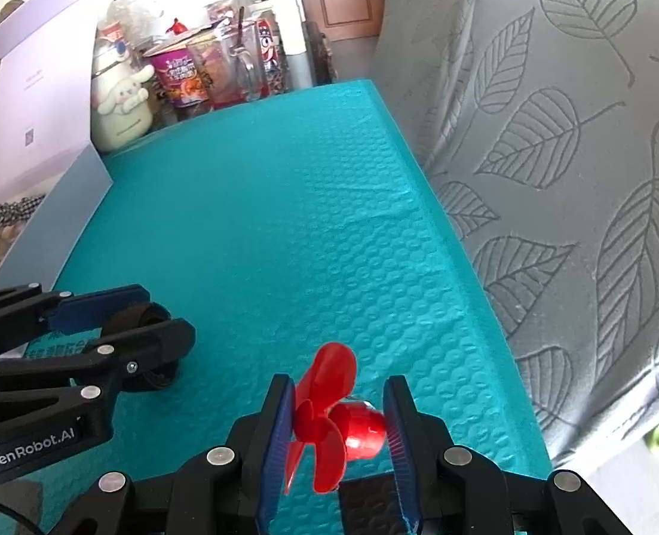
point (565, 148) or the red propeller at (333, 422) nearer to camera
red propeller at (333, 422)
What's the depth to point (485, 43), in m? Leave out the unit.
0.320
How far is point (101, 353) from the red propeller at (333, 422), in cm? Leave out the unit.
9.0
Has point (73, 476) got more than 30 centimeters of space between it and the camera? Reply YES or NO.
NO
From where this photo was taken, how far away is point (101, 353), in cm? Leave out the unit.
11.6
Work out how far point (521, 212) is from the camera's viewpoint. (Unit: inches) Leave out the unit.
12.0
